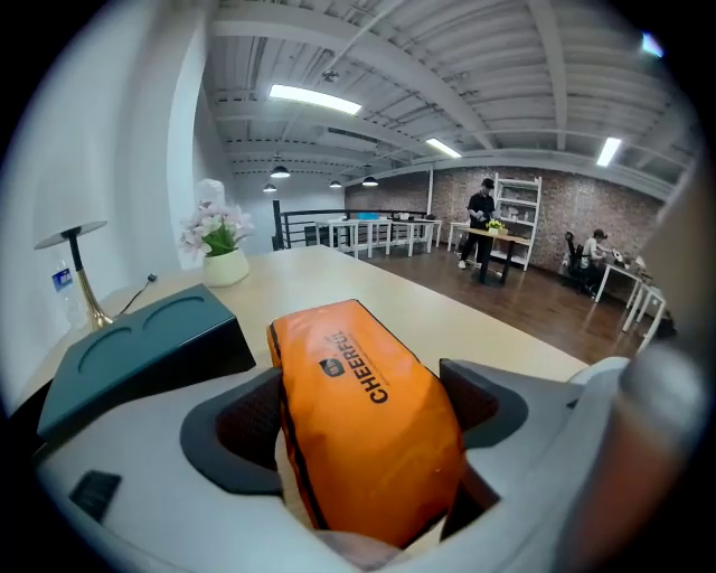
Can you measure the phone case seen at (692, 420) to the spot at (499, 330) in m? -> I can't tell, because I don't see any phone case.
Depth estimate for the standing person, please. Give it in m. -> 1.96 metres.
